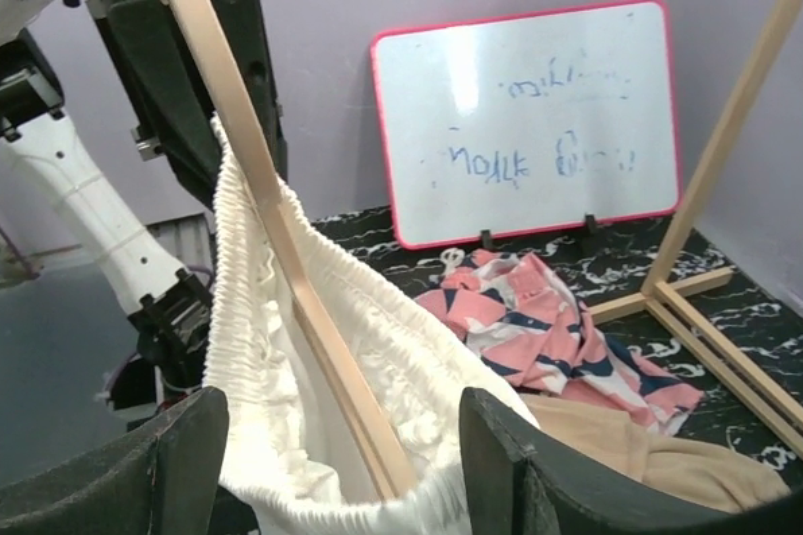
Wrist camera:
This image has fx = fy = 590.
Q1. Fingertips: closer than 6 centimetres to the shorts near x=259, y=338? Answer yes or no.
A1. No

